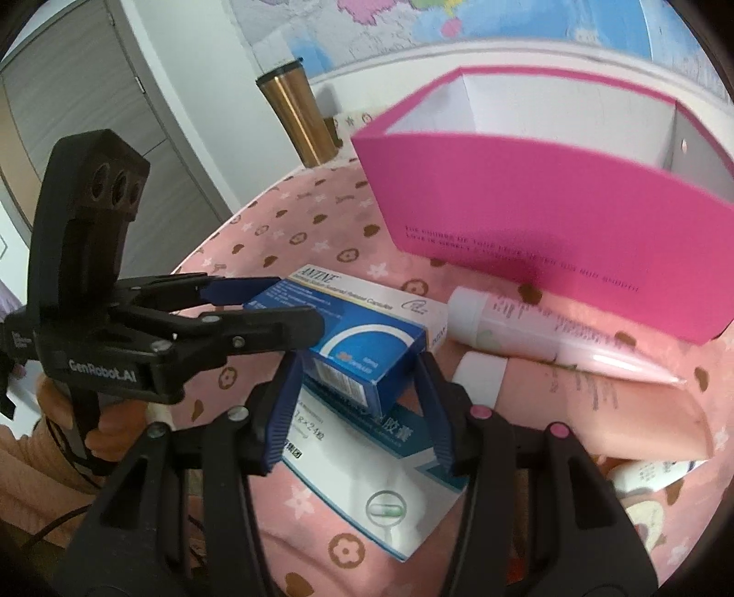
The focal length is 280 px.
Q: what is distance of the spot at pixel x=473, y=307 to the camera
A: I'd say 14.2 centimetres.
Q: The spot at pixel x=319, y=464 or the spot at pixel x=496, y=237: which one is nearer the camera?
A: The spot at pixel x=319, y=464 is nearer the lens.
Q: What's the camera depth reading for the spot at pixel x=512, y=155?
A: Around 10.8 centimetres.
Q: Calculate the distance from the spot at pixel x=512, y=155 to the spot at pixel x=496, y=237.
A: Close to 5.8 centimetres.
